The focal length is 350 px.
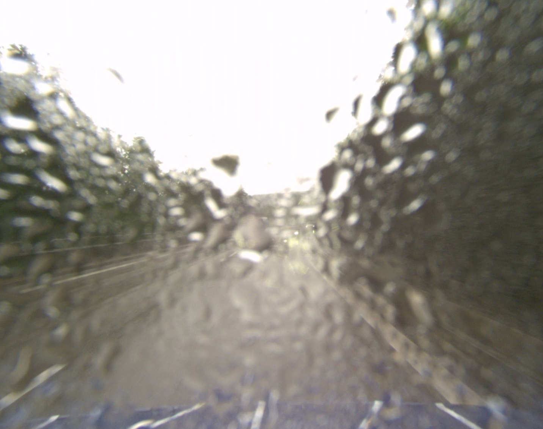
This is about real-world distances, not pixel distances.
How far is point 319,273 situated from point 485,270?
6871 millimetres

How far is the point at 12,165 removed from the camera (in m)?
22.5

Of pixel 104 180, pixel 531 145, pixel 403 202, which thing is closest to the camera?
pixel 531 145

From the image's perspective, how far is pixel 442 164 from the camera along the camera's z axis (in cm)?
747

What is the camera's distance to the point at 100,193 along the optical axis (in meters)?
30.7

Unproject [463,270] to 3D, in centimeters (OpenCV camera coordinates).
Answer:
(311, 92, 568)

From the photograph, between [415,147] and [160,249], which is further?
[160,249]

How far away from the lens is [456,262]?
6101mm

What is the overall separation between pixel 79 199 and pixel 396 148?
27.7 meters

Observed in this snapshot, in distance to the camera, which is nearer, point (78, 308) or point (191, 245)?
point (78, 308)

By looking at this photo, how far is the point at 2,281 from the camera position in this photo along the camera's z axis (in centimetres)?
999

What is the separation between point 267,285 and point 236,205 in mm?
56565

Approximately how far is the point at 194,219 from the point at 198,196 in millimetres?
9273

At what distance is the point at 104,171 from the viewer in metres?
31.8

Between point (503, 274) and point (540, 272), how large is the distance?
53cm

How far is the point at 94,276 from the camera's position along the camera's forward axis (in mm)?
12095

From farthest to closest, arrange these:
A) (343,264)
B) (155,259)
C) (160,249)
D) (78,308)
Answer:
(160,249)
(155,259)
(343,264)
(78,308)

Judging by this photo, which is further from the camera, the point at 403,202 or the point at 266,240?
the point at 266,240

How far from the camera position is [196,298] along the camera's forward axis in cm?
810

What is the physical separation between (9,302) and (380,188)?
11307 millimetres

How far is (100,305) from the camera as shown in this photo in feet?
24.8

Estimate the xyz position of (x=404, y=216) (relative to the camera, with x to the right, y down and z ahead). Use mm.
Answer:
(3400, 68, 8986)

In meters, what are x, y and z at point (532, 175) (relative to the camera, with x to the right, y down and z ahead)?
(3.44, -0.50, 4.71)
